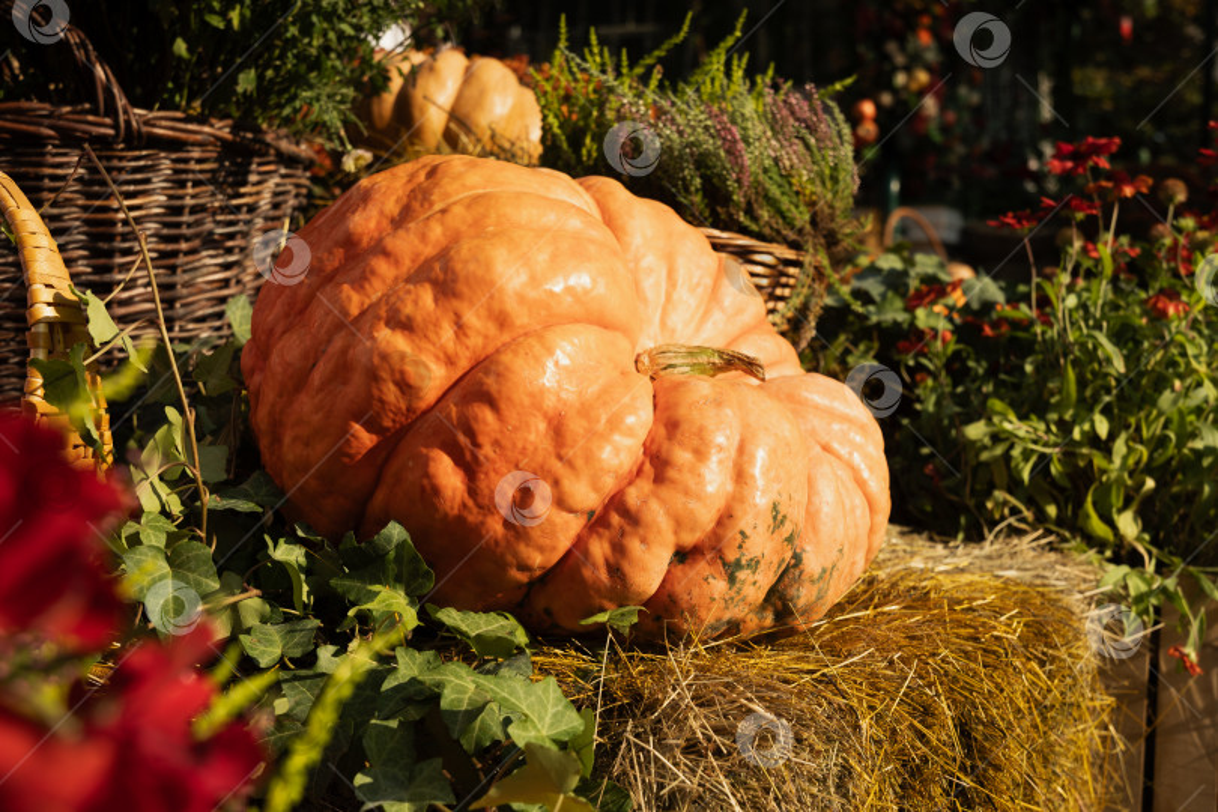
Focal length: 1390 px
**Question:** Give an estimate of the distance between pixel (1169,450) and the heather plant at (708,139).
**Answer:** 0.522m

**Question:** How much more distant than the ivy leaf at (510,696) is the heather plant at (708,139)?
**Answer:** 0.533m

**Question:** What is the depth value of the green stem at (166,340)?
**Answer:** 0.887m

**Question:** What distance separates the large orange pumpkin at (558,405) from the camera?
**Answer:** 0.912m

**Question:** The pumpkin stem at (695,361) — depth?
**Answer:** 1.004m

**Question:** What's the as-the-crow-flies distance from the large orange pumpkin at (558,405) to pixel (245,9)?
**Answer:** 0.526m

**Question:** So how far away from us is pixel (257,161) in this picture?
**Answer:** 1.235m

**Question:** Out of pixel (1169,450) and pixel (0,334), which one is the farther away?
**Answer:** Pixel (1169,450)

